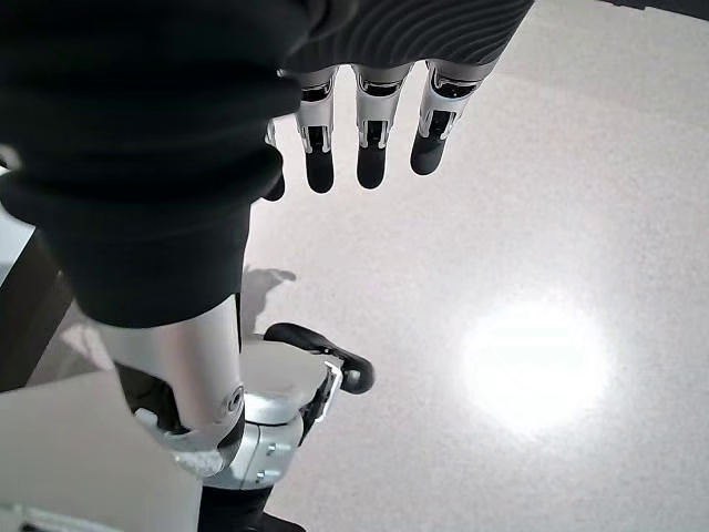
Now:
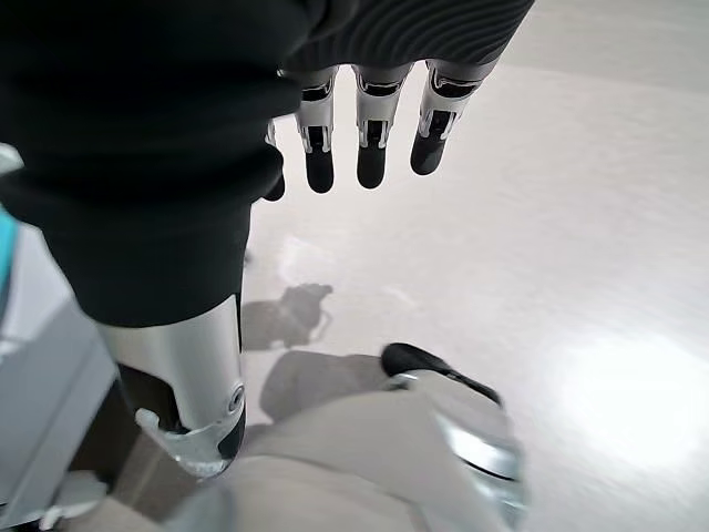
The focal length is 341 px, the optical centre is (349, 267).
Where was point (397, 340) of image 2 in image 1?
[281, 321]
